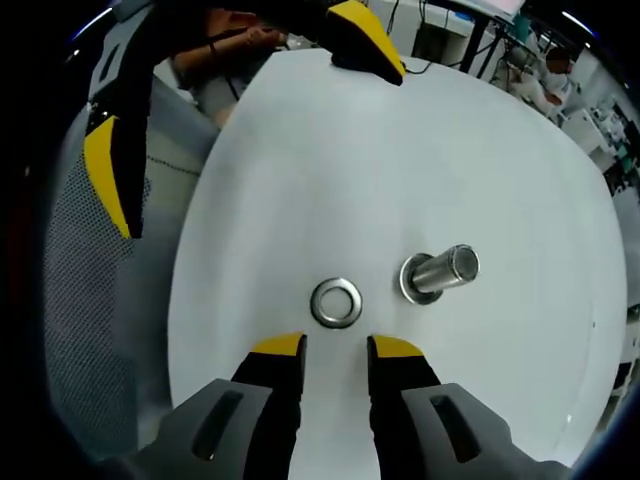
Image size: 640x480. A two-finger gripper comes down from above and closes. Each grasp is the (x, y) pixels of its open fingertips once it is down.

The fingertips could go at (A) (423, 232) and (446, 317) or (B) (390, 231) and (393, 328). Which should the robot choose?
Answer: A

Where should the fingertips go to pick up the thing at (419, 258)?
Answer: [[431, 230], [437, 320]]

